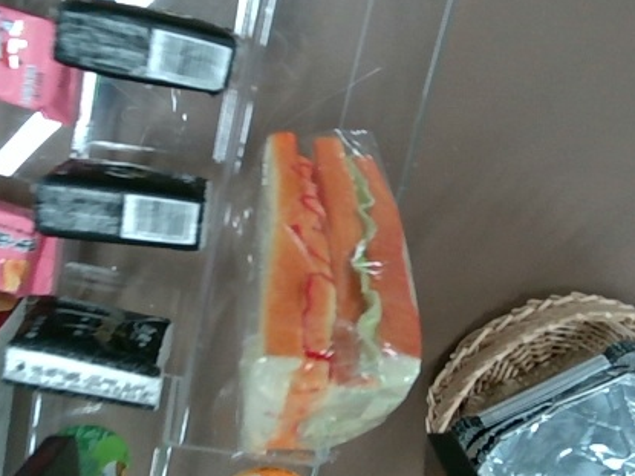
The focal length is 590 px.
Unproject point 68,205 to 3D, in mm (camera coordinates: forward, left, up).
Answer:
(253, 109, 14)

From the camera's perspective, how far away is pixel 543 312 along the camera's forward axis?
0.428m

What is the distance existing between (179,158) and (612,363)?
320 millimetres

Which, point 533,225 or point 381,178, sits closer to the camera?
point 381,178

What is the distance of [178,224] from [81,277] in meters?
0.179

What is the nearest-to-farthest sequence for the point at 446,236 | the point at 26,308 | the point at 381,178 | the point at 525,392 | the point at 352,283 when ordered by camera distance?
1. the point at 352,283
2. the point at 381,178
3. the point at 26,308
4. the point at 525,392
5. the point at 446,236

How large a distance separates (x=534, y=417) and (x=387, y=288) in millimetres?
263

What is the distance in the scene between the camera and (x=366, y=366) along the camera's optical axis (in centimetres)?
16.5

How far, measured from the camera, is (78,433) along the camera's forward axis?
337mm

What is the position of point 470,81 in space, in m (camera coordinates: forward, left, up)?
(0.404, -0.103, 0.106)

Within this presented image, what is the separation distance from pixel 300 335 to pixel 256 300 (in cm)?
2.0

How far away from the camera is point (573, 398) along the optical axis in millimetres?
391

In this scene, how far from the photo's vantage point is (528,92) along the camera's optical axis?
0.410m

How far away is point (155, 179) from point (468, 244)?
25.3 cm

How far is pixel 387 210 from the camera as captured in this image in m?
0.219

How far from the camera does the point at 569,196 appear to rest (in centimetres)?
43.7

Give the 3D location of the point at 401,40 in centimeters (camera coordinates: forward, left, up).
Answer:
(39.0, -5.5, 13.0)

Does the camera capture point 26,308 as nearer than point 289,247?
No

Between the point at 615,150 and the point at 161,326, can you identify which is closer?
the point at 161,326

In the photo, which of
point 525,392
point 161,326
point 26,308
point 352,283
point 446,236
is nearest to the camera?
point 352,283

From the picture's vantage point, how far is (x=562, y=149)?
425 mm

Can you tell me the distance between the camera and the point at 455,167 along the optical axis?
16.55 inches

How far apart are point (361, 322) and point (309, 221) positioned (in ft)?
0.157
